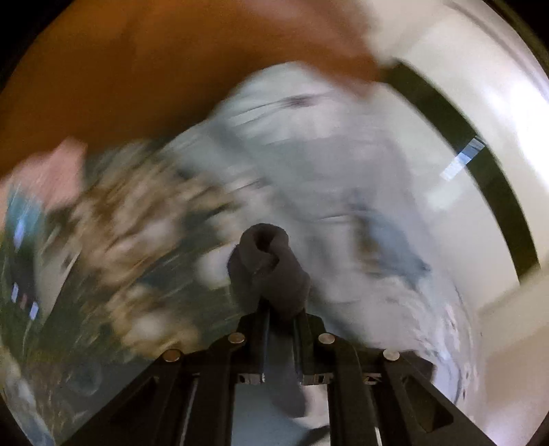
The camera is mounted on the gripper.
Between the point at (123, 101) and the point at (98, 259), what's the distance? In inches, please. Digits only. 10.4
Between the point at (204, 309) and the point at (185, 79), what's the distance? In inches, please. Digits only. 16.1
Between the point at (279, 102) and the point at (177, 150), what's the distance? In inches, please. Digits only. 8.1
